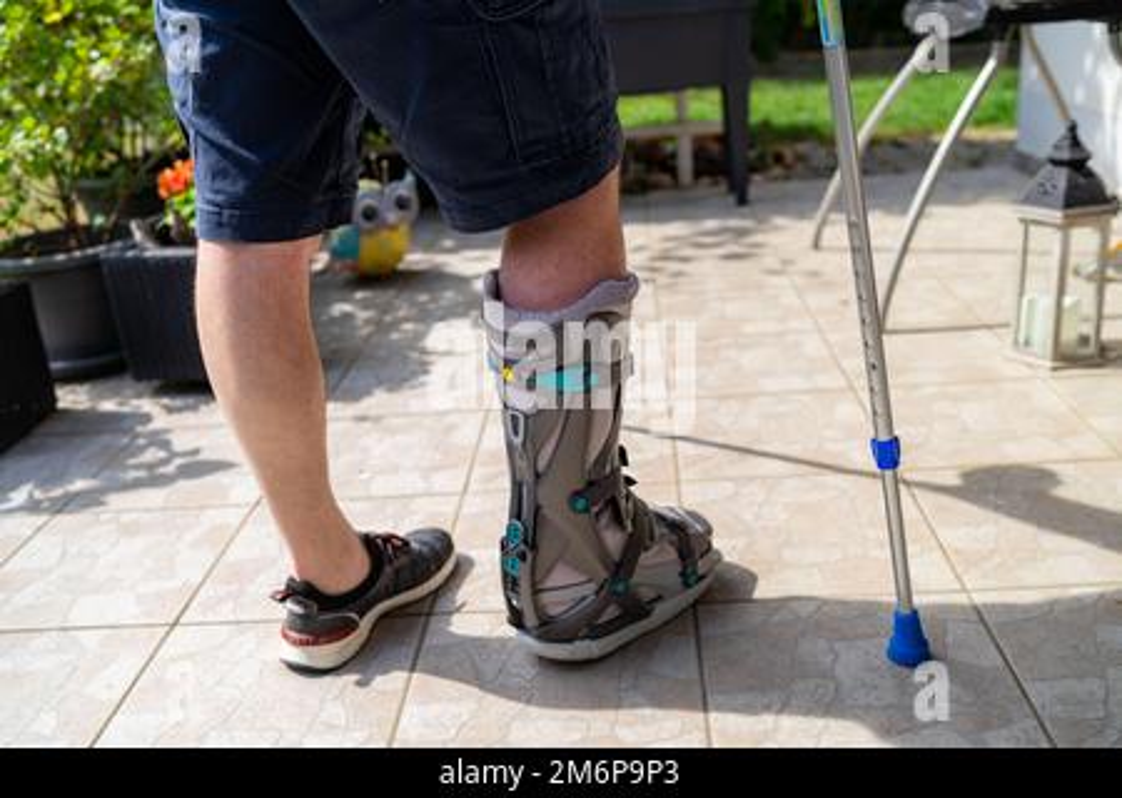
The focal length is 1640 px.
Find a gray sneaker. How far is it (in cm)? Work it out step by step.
Location: (357, 617)
Endpoints: (280, 654), (450, 537)
Apparent span = √((450 − 280)² + (654 − 537)²) = 206 px
Actual span ≈ 23.2 cm
Depth = focal length × actual span ÷ apparent span = 1640 × 23.2 ÷ 206 = 184.7 cm
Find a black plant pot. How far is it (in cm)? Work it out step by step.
Location: (155, 312)
Endpoints: (140, 248), (173, 380)
Apparent span = √((173 − 140)² + (380 − 248)²) = 136 px
Actual span ≈ 23.0 cm
Depth = focal length × actual span ÷ apparent span = 1640 × 23.0 ÷ 136 = 277.4 cm
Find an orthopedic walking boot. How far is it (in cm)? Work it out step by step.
Location: (584, 487)
Endpoints: (494, 273), (609, 652)
Apparent span = √((609 − 494)² + (652 − 273)²) = 396 px
Actual span ≈ 42.4 cm
Depth = focal length × actual span ÷ apparent span = 1640 × 42.4 ÷ 396 = 175.6 cm
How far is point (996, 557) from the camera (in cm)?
193.5
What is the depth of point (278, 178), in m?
1.624
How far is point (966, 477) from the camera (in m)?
2.146
